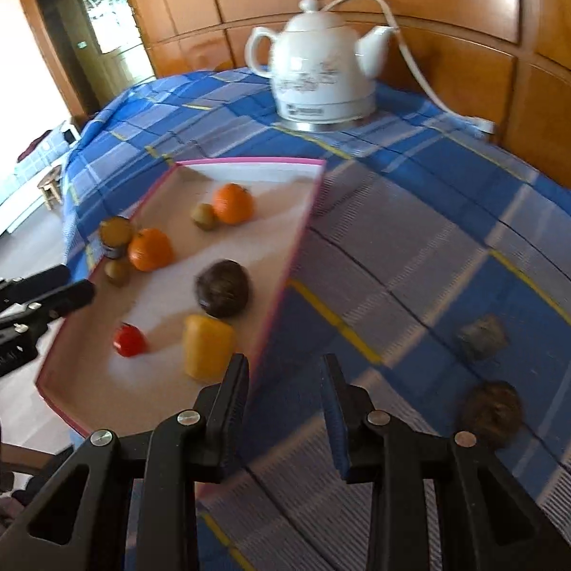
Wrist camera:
<question>How wide is the dark brown fruit @ (223, 285) where the fingers would close on it?
A. 5 mm
B. 10 mm
C. 20 mm
D. 41 mm</question>
<answer>D.</answer>
<question>What distance is there between the dark brown fruit @ (223, 285) and the small round tan fruit @ (202, 216)?
A. 93 mm
B. 160 mm</question>
<answer>A.</answer>
<question>Which is the closer of the two, the dark brown fruit @ (223, 285) or the small round tan fruit @ (202, 216)?
A. the small round tan fruit
B. the dark brown fruit</question>
<answer>B.</answer>
